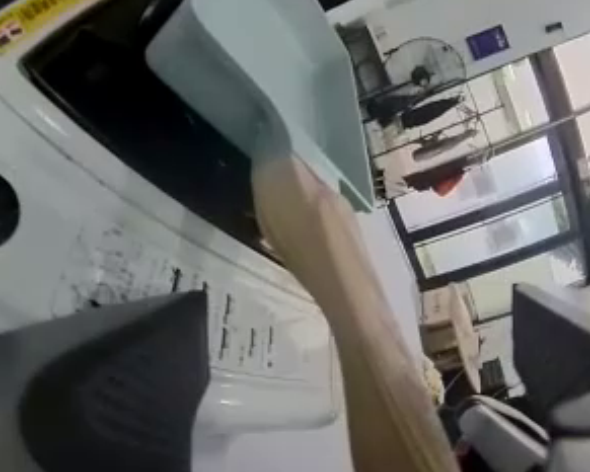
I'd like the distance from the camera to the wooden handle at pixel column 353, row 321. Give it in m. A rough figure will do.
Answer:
0.08 metres.
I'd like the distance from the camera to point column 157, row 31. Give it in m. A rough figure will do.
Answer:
0.14 metres.
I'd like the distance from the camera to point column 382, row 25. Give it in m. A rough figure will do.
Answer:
2.68 metres.
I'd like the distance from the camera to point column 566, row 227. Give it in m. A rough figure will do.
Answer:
3.26 metres.
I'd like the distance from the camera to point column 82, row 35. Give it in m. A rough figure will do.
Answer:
0.10 metres.
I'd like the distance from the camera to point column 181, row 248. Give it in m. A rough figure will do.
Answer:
0.14 metres.
